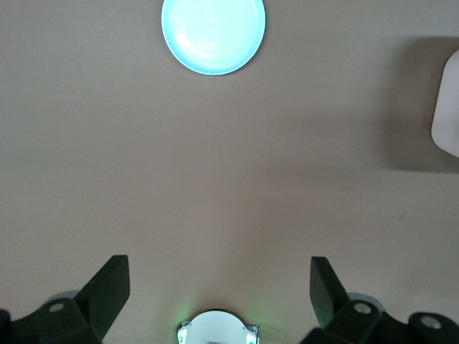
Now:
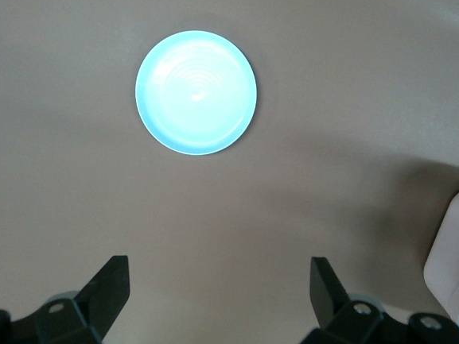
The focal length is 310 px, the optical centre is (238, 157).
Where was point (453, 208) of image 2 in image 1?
[446, 71]
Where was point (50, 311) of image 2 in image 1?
on the gripper
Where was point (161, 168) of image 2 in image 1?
[196, 94]
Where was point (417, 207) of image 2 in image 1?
[416, 80]
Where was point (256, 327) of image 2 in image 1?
[301, 215]
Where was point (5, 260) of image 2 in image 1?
[83, 204]
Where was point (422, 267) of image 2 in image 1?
[430, 129]
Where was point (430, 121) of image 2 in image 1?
[415, 2]
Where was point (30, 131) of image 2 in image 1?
[79, 87]
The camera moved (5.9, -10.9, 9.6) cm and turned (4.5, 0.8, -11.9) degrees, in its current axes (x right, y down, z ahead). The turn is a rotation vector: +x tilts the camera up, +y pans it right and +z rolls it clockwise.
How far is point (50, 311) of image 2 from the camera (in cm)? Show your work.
In image 1: it moves with the camera, so can't triangulate
Depth by eye ≈ 10.3 cm
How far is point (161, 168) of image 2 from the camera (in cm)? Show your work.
In image 1: (196, 94)
Lens distortion: small
Without the rotation = (196, 94) rotated by (-4.5, -0.8, 11.9) degrees = (203, 111)
Shift in y = 111 − 168 = -57 px
Pixels from centre = 111 − 157 = -46 px
Depth = (focal length × move down − pixels from centre × move ahead) / shift = (310 × (-10.9) − (-46) × 9.6) / (-57) = (-3379 − (-441.6)) / (-57) = -2937.4 / (-57) = 51.5 cm
